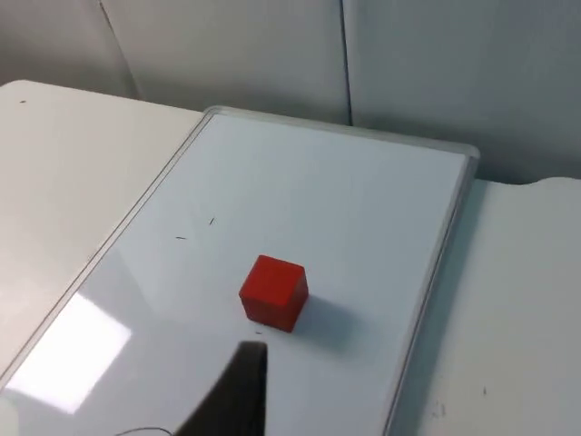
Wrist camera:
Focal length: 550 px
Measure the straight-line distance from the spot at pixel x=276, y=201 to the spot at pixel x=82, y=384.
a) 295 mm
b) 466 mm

a) 295 mm

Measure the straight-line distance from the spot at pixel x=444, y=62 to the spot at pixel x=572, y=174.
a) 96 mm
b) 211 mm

b) 211 mm

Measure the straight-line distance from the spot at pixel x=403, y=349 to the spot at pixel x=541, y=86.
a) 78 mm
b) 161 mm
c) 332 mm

c) 332 mm

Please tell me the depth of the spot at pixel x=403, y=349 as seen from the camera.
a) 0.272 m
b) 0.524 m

b) 0.524 m

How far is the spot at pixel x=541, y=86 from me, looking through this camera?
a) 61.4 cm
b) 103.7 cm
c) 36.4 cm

a) 61.4 cm

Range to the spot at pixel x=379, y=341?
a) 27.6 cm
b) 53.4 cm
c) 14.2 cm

b) 53.4 cm

